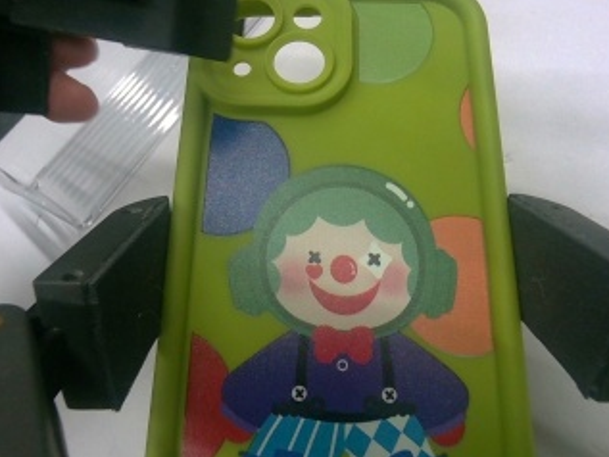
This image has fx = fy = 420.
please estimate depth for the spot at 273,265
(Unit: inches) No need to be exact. About 3 in.
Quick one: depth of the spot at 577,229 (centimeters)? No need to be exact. Close to 7 cm.
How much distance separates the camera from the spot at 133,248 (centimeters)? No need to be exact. Its depth is about 7 cm.
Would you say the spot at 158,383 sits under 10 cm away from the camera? yes
